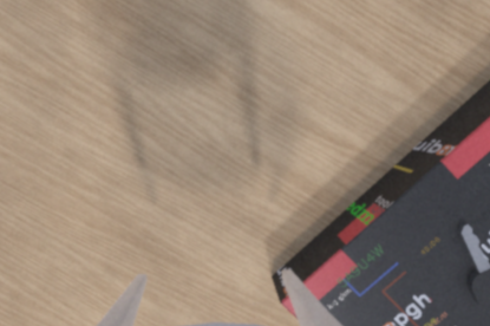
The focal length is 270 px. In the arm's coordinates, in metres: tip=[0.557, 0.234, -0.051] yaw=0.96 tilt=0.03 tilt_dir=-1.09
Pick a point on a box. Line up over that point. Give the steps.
Box: pixel (425, 265)
Where the gripper would land: (214, 233)
Gap right in the image ≈ 0.121 m
Gap up in the image ≈ -0.008 m
Image right, in the arm's axes = (cos(yaw), sin(yaw)) = (cos(0.96), sin(0.96)) = (0.574, 0.819)
Image up, in the arm's axes = (-sin(yaw), cos(yaw)) = (-0.819, 0.574)
Move = gap right × image right + gap up × image up = 0.121 × (0.574, 0.819) + (-0.008) × (-0.819, 0.574) = (0.076, 0.095) m
Target = tip + move = (0.557, 0.234) + (0.076, 0.095) = (0.633, 0.329) m
Length of the move = √(0.076² + 0.095²) = 0.122 m
Already lined up (within 0.02 m)? 0.122 ≥ 0.02, so no
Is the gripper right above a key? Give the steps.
Key: pixel (487, 275)
Where the gripper would land: (214, 233)
Gap right in the image ≈ 0.152 m
Gap up in the image ≈ -0.013 m
Image right, in the arm's axes = (cos(yaw), sin(yaw)) = (cos(0.96), sin(0.96)) = (0.574, 0.819)
Image up, in the arm's axes = (-sin(yaw), cos(yaw)) = (-0.819, 0.574)
Move = gap right × image right + gap up × image up = 0.152 × (0.574, 0.819) + (-0.013) × (-0.819, 0.574) = (0.098, 0.117) m
Target = tip + move = (0.557, 0.234) + (0.098, 0.117) = (0.655, 0.351) m
Length of the move = √(0.098² + 0.117²) = 0.153 m
Lined up (within 0.02 m)? 0.153 ≥ 0.02, so no
